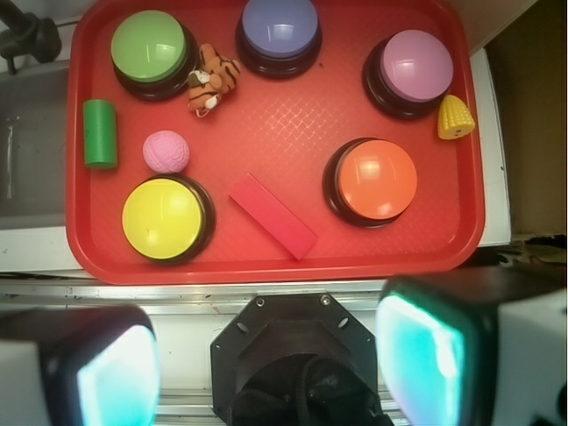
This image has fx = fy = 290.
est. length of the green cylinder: 6.5 centimetres
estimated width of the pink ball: 4.1 centimetres
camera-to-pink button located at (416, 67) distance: 27.5 centimetres
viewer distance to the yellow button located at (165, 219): 25.5 centimetres
